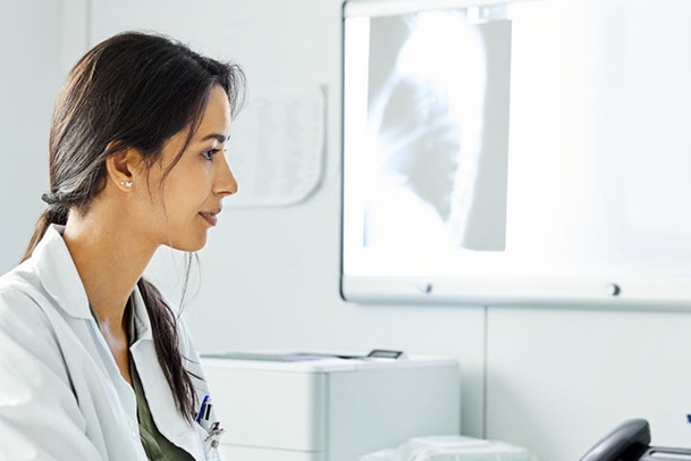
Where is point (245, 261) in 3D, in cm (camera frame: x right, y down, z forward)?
(-21, 7, 291)

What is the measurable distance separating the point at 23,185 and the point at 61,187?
160 cm

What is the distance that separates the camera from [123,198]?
168 cm

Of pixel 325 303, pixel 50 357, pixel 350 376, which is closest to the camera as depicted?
pixel 50 357

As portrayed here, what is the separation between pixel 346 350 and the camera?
109 inches

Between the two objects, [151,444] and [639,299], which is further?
[639,299]

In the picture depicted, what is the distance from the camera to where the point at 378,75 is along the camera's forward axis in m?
2.72

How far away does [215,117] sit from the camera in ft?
5.70

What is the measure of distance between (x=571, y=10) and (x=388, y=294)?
65 cm

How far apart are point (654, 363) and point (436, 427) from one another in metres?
0.42

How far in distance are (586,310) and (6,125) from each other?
4.86 feet

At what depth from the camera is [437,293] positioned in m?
2.62

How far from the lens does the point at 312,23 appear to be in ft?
9.29

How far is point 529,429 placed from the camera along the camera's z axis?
2.51 meters

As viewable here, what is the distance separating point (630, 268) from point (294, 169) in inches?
30.8

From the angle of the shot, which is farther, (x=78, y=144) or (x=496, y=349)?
(x=496, y=349)

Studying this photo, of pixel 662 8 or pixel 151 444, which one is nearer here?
pixel 151 444

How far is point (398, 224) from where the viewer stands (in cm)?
268

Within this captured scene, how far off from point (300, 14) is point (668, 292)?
39.4 inches

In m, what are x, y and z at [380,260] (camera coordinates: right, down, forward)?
(0.07, 0.06, 2.70)

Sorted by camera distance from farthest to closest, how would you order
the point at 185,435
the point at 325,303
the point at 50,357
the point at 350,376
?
1. the point at 325,303
2. the point at 350,376
3. the point at 185,435
4. the point at 50,357

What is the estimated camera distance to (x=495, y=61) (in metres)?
2.57

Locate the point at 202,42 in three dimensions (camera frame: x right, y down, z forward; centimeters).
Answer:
(-31, -41, 300)
